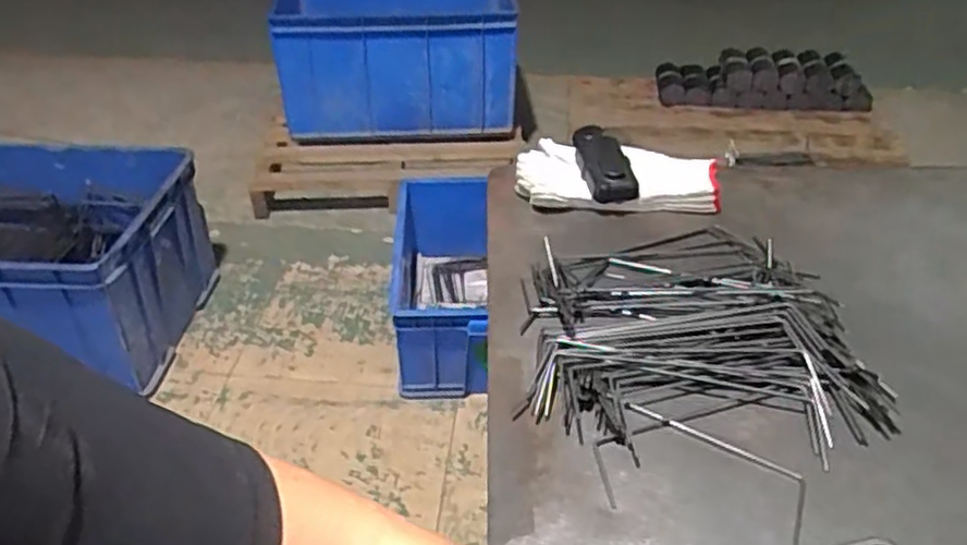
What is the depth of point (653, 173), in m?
0.810
